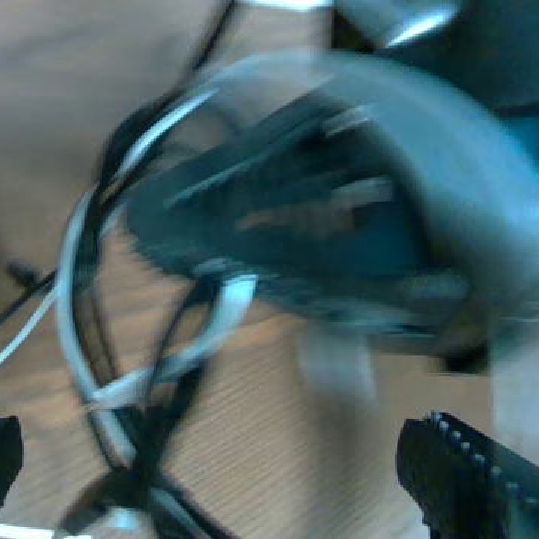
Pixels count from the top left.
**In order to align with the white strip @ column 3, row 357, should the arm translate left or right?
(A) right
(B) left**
(B)

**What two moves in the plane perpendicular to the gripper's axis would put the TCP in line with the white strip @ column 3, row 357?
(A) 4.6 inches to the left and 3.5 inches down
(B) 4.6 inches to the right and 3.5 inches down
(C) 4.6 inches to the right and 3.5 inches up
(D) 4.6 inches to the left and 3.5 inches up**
(A)

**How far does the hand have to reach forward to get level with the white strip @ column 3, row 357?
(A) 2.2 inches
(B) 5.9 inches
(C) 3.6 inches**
(B)

